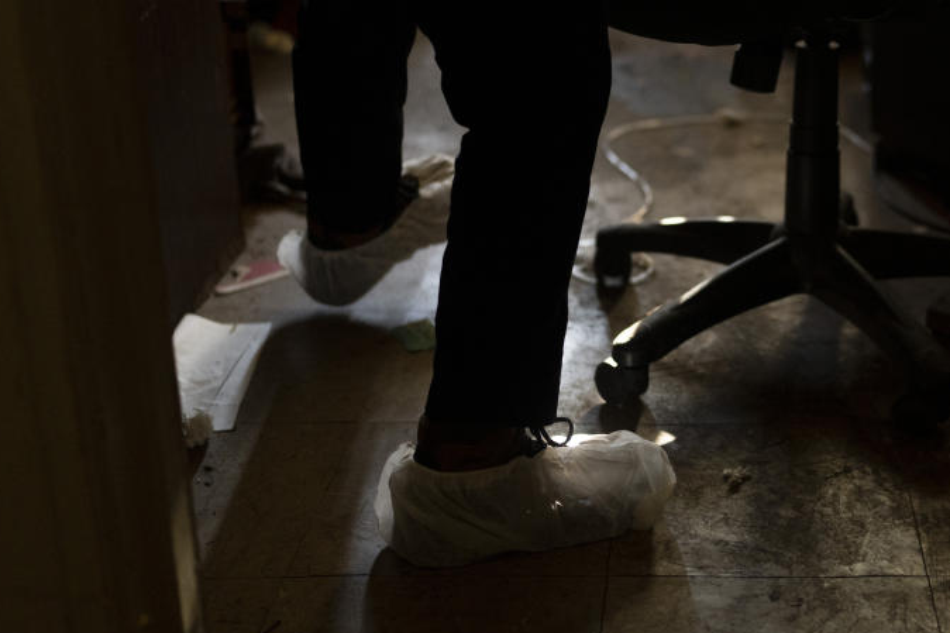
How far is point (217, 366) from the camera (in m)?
1.642
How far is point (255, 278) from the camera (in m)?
1.901
